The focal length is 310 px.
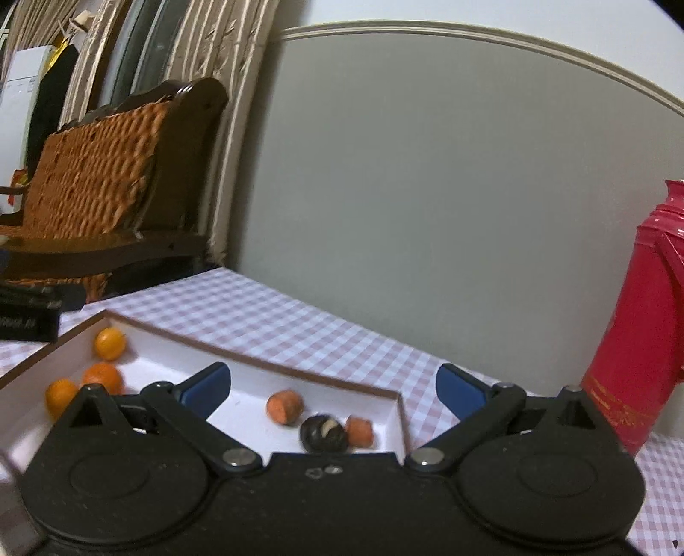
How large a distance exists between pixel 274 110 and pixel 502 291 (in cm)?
56.2

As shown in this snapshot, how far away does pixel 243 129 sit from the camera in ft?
1.925

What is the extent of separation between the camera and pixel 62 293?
0.462 feet

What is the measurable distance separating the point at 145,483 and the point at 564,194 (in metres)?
0.532

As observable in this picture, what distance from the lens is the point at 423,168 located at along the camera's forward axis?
1.560 ft

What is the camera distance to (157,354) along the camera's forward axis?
297 mm

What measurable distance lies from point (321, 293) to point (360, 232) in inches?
5.52

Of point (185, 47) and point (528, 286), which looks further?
point (185, 47)

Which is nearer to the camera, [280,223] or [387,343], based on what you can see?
[387,343]

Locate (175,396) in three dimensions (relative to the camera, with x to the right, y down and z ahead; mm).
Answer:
(-48, 32, 84)

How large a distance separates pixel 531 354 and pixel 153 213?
2.372 feet

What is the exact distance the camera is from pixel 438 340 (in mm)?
511

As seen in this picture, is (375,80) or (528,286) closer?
(528,286)

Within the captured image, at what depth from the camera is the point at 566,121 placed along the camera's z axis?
0.343 m

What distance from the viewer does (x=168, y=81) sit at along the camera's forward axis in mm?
595

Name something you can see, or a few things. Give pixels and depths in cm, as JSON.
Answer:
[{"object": "white box", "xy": [263, 366], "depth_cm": 29.1}, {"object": "dark fruit", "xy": [323, 433], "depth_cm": 23.9}]

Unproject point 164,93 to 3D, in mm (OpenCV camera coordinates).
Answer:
(-413, -475, 581)

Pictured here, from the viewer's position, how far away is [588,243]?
36.5 centimetres
